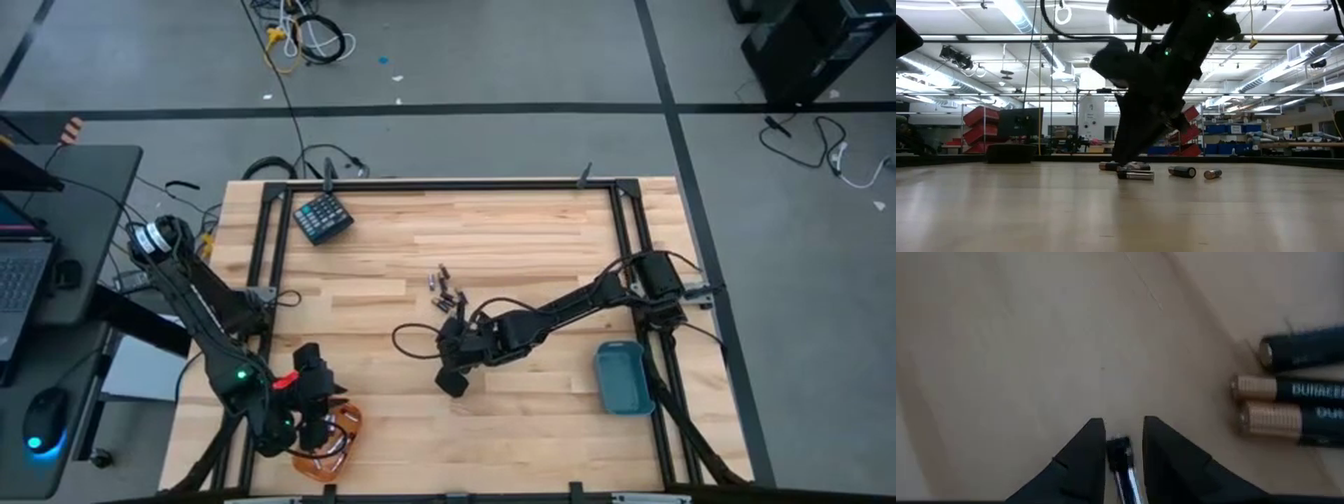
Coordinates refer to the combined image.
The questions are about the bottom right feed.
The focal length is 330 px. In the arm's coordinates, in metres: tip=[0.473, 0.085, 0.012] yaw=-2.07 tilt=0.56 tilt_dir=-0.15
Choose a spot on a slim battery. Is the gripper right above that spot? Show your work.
Slim battery: pixel (1125, 482)
Going straight down, the gripper lands at: (1123, 428)
Offset right in the image ~ 0.001 m
Offset up in the image ~ -0.020 m
Image right, in the arm's axes = (cos(yaw), sin(yaw)) = (cos(-2.07), sin(-2.07)) = (-0.479, -0.878)
Image up, in the arm's axes = (-sin(yaw), cos(yaw)) = (0.878, -0.479)
Move = offset right * image right + offset up * image up = 0.001 * (-0.479, -0.878) + (-0.020) * (0.878, -0.479) = (-0.018, 0.009) m
Goal = tip + move = (0.473, 0.085) + (-0.018, 0.009) = (0.455, 0.094) m
Distance to move = sqrt((-0.018)**2 + 0.009**2) = 0.02012 m
Lined up (within 0.02 m)? 0.02012 >= 0.02, so no
